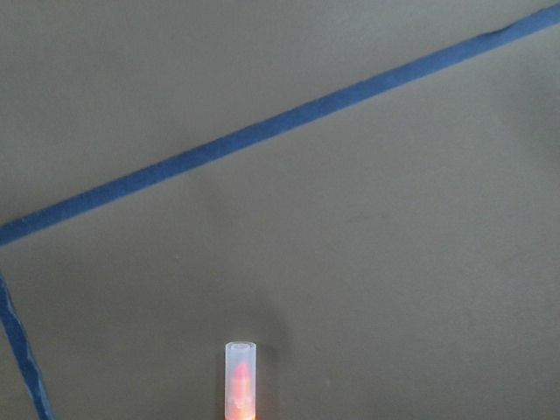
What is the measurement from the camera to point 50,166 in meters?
0.215

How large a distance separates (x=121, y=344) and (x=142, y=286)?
0.032 meters

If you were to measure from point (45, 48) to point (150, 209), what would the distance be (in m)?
0.103

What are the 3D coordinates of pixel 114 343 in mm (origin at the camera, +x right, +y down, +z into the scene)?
(-87, 69, 213)

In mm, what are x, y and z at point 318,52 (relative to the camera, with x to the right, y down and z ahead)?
(20, -86, 221)

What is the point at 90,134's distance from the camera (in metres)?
0.216

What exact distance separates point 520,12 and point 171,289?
0.244 meters

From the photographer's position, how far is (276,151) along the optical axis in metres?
0.219

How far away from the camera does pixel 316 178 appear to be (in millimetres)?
219

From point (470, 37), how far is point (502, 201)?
92mm

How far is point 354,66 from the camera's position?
22.1cm

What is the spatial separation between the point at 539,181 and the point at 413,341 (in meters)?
0.112

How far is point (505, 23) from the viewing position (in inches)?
8.84

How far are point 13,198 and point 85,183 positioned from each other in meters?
0.038

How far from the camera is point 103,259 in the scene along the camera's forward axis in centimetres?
21.4

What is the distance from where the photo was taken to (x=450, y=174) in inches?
8.71

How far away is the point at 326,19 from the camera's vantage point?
0.221 meters

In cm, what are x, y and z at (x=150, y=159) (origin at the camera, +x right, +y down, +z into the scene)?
(-6.9, -2.8, 21.6)
